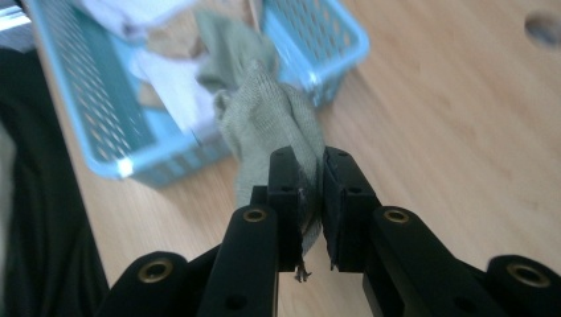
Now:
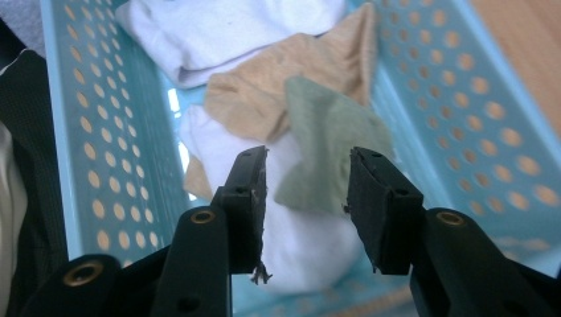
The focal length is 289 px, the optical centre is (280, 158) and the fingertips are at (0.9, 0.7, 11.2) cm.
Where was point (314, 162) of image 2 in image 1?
[219, 64]
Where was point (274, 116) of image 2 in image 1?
[192, 41]
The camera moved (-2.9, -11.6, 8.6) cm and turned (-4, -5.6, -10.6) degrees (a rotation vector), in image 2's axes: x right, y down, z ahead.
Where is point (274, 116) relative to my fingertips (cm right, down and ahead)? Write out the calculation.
Match in image 1: (192, 41)
Lens distortion: small
Corrected for the turn = (192, 41) rotated by (4, 5.6, 10.6) degrees = (244, 8)
Parallax in y = 8 - 116 = -108 px
Pixels from centre = 8 - 158 = -150 px
Depth = (focal length × move down - pixels from centre × move ahead) / parallax = (289 × (-11.6) - (-150) × 8.6) / (-108) = (-3352.4 - (-1290)) / (-108) = -2062.4 / (-108) = 19.1 cm
Right of the camera = (x - centre x) × depth / focal length = (274 - 280) × 19.1 / 289 = -0.4 cm
Down from the camera = (y - centre y) × depth / focal length = (116 - 158) × 19.1 / 289 = -2.8 cm
Offset = (right, down, depth) - fingertips = (-0.4, -2.8, 19.1) - (0.9, 0.7, 11.2) = (-1.3, -3.5, 7.9) cm
Between the fingers? no
